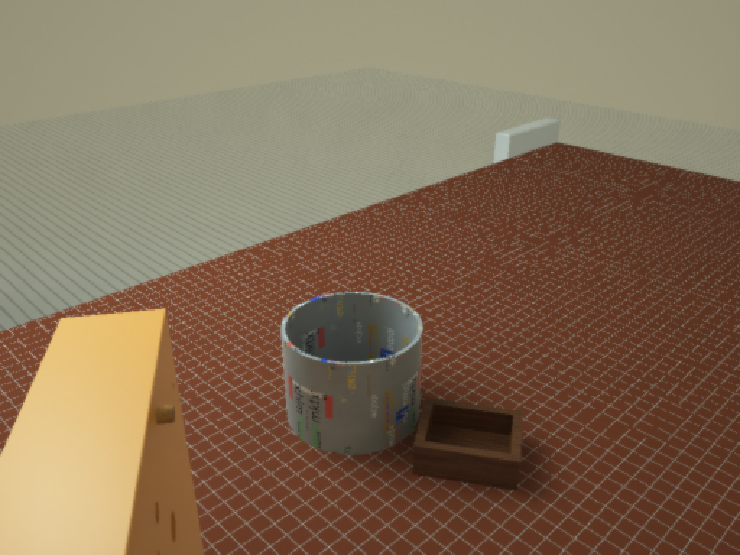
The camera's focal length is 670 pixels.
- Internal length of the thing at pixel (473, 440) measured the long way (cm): 6.5
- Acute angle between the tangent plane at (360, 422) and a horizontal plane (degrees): 90
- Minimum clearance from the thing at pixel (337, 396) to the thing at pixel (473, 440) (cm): 0.7
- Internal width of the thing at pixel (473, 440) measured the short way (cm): 4.7
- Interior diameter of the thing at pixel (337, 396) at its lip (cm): 10.9
